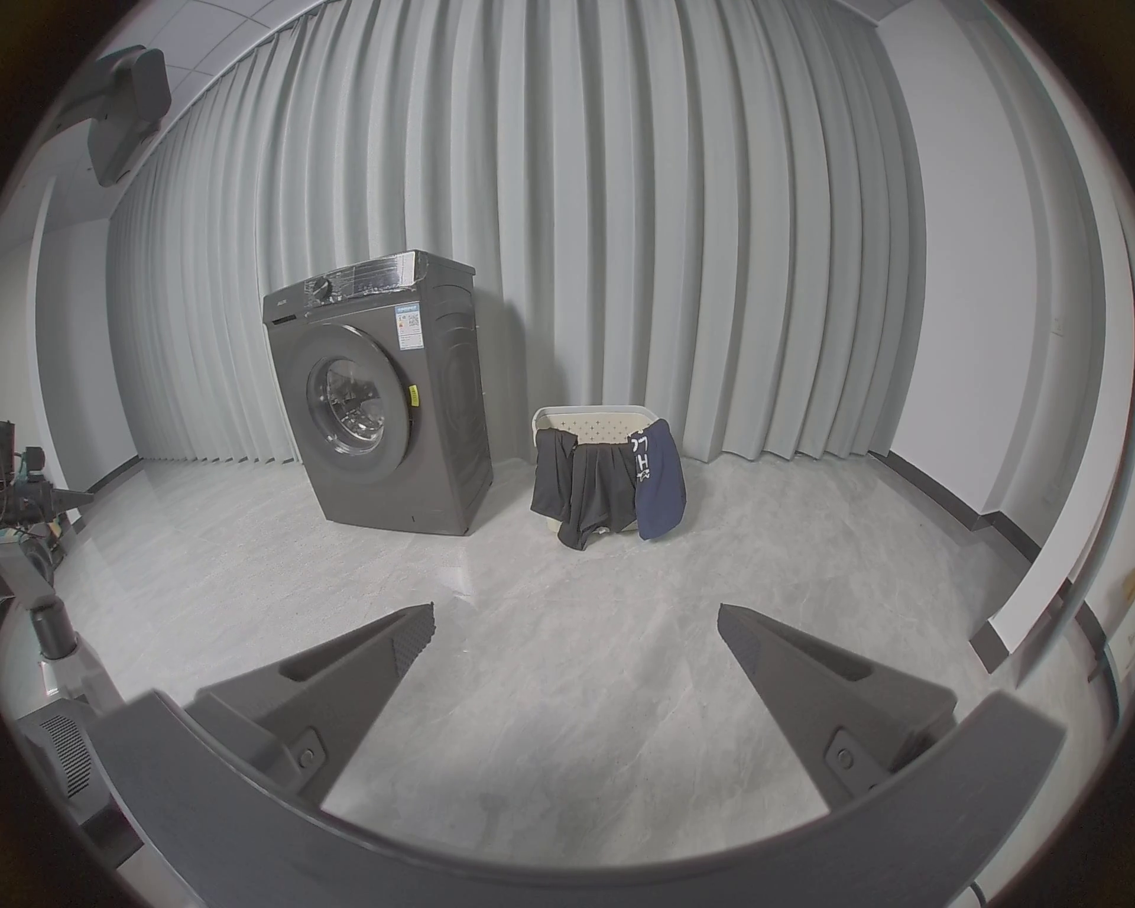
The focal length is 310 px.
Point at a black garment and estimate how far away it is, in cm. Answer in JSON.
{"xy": [600, 468], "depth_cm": 83.5}
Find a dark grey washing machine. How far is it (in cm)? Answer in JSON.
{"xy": [376, 360], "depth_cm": 67.1}
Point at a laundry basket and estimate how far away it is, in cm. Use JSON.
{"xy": [600, 424], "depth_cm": 106.6}
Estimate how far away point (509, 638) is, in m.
0.643
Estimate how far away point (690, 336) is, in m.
1.169
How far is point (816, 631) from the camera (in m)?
0.575
